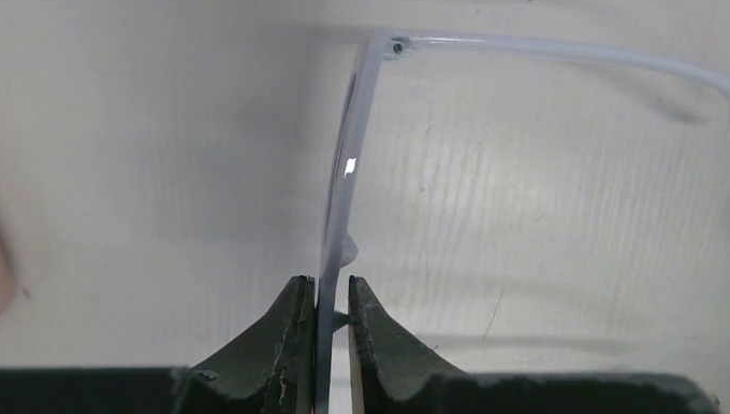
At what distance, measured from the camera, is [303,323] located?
3.91 inches

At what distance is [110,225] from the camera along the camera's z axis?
188 millimetres

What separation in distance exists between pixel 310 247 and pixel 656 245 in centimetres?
15.0

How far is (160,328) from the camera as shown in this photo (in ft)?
0.65

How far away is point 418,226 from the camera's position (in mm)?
199

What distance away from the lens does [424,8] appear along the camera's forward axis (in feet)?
0.60

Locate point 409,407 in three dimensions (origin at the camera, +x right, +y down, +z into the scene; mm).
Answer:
(4, 18, 40)

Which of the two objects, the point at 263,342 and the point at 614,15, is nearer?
the point at 263,342

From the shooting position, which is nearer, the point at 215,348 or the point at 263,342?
the point at 263,342

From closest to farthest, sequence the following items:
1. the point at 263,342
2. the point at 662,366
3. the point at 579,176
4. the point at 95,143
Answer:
the point at 263,342, the point at 95,143, the point at 579,176, the point at 662,366

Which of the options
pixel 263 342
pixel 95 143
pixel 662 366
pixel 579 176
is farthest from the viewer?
pixel 662 366

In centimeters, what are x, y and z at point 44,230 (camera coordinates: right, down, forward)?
(-13.4, 1.0, 18.5)

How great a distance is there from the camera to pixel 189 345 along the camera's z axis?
202 millimetres

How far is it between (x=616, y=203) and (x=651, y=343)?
70mm

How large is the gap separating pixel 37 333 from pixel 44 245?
0.139 ft

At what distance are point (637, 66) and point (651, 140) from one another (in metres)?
0.03

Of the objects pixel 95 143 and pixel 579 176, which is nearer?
pixel 95 143

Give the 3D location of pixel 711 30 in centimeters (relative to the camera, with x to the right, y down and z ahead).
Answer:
(13.5, -6.9, 19.2)

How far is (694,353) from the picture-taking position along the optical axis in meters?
0.22

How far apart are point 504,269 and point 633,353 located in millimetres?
76

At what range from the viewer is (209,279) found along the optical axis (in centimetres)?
19.6

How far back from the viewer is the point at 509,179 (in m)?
0.20

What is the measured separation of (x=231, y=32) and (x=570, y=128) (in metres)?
0.14
